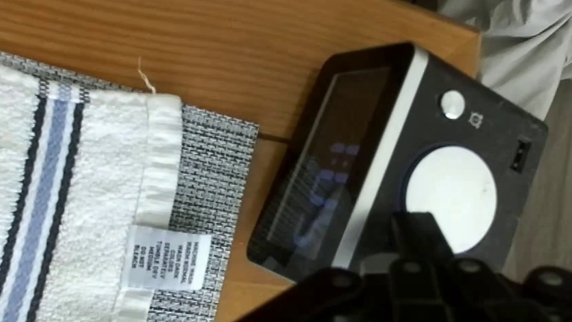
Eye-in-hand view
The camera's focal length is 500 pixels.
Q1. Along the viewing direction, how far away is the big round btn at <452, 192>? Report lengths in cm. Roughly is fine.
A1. 17 centimetres, roughly.

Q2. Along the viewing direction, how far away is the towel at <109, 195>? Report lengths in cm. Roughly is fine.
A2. 20 centimetres, roughly.

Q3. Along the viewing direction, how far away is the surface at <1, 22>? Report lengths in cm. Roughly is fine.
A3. 20 centimetres, roughly.

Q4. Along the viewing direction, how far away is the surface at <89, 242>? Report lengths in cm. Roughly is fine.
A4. 20 centimetres, roughly.

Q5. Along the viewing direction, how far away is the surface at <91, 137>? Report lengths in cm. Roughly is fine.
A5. 20 centimetres, roughly.

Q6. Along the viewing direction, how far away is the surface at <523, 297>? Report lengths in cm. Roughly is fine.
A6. 11 centimetres, roughly.

